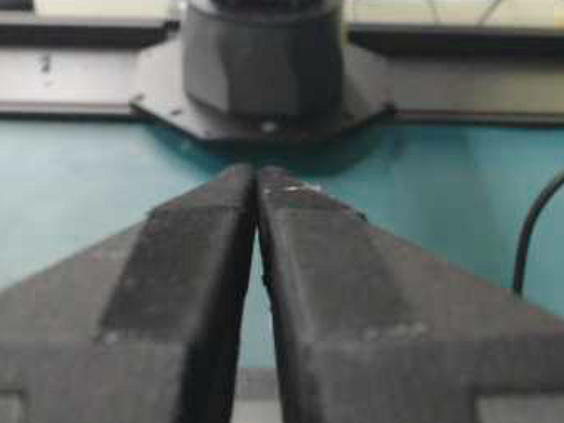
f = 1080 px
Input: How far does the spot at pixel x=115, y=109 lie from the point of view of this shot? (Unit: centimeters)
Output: 76.5 centimeters
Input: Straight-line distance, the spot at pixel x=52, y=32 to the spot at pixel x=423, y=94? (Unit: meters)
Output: 0.302 meters
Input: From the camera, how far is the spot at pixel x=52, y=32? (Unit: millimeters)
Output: 868 millimeters
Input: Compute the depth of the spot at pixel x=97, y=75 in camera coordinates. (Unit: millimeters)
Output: 825 millimeters
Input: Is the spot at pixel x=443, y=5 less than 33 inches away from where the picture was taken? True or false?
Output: false
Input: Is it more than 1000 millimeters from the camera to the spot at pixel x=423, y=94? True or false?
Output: false
